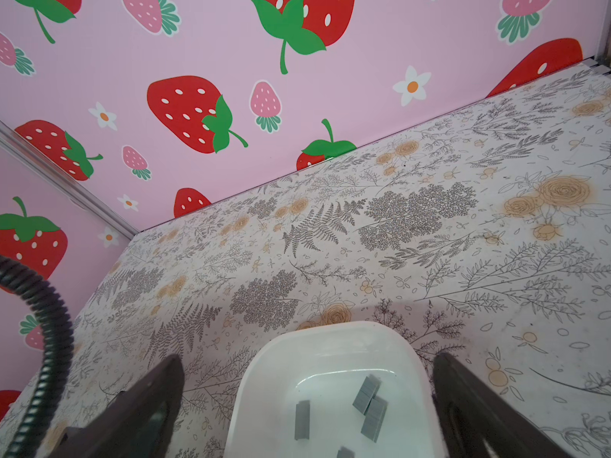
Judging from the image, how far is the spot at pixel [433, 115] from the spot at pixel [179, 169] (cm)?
Somewhere around 61.2 cm.
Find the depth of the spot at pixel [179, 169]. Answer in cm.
About 67.8 cm from the camera.
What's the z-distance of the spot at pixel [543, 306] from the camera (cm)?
That's 21.9 cm.
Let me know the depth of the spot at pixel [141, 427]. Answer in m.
Approximately 0.074 m.
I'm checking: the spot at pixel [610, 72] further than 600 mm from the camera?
no
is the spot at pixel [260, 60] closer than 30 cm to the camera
no
